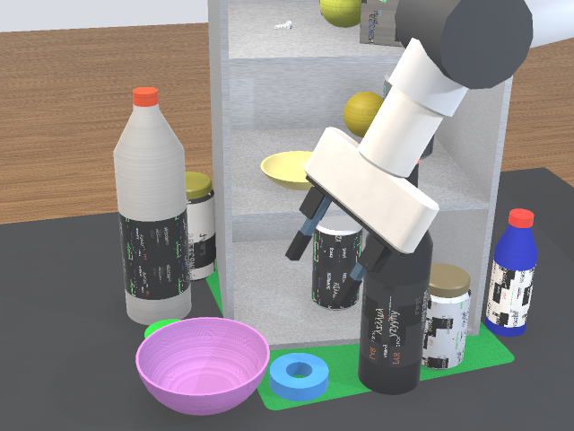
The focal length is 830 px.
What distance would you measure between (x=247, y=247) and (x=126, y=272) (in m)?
0.250

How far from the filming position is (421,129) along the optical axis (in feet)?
2.347

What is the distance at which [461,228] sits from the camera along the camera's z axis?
1117 millimetres

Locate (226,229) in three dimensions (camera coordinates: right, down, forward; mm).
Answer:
(-71, 16, 977)

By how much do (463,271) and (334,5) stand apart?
0.357 metres

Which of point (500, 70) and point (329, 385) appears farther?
point (329, 385)

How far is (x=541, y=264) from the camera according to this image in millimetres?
1272

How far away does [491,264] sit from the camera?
1270mm

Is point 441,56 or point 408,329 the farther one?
point 408,329

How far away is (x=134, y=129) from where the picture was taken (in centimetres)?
101.2

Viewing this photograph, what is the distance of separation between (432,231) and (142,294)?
44.5 cm

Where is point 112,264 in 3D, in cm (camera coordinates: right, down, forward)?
(-26.4, 7.4, 125.8)

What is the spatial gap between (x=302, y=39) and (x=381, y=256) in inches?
13.30

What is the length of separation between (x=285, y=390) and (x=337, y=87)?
473 mm

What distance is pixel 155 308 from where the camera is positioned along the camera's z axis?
3.603 ft

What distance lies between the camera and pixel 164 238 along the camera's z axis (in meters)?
1.057

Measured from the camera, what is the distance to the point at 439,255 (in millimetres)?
1222

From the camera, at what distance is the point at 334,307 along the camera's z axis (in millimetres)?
1124

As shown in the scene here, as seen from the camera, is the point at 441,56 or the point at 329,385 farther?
the point at 329,385

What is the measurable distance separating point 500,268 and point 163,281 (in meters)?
0.436

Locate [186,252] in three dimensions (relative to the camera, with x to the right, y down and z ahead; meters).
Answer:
(-0.133, 0.049, 1.097)
